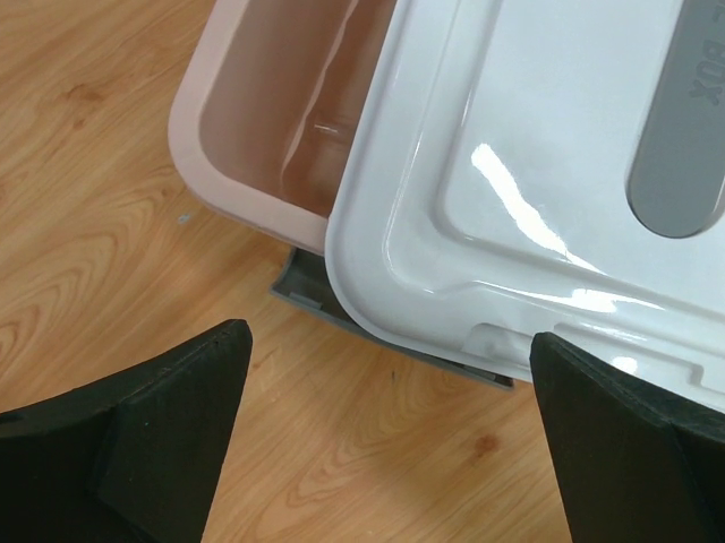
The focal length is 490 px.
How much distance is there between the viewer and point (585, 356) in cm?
11.5

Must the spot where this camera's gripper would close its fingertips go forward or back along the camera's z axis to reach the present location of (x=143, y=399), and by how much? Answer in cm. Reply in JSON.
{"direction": "back", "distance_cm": 5.9}

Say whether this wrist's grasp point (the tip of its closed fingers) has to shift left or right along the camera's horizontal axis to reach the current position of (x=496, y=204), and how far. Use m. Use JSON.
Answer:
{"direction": "right", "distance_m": 0.035}

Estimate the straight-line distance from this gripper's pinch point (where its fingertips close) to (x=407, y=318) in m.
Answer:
0.011

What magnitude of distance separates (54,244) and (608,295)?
33.3 centimetres

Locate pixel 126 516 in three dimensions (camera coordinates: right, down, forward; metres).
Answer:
(-0.040, 0.042, 0.085)

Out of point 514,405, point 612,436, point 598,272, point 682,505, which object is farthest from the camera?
point 514,405

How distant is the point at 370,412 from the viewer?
0.318m

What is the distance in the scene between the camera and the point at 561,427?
0.119 metres

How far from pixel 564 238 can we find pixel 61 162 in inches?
12.76

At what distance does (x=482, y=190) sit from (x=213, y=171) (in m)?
0.095

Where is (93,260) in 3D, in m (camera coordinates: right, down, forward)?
(-0.176, -0.007, 0.329)

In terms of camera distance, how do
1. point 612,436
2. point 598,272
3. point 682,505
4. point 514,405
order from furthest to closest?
1. point 514,405
2. point 598,272
3. point 612,436
4. point 682,505

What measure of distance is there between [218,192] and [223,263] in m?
0.154

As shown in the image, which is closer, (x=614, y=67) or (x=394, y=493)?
(x=614, y=67)

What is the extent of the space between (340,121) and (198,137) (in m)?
0.148

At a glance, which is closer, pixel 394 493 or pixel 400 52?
pixel 400 52

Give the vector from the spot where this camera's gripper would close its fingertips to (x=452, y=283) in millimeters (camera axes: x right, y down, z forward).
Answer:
(21, -16, 7)

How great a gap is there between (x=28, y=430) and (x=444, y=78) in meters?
0.144

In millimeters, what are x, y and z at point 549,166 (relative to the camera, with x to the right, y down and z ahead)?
(61, -34, 156)

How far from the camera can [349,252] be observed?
0.516 ft

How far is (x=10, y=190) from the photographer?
333 millimetres

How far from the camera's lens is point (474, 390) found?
1.032 feet

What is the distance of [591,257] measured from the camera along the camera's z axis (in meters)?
0.153

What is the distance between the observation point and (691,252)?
0.503 feet

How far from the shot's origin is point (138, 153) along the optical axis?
1.084ft
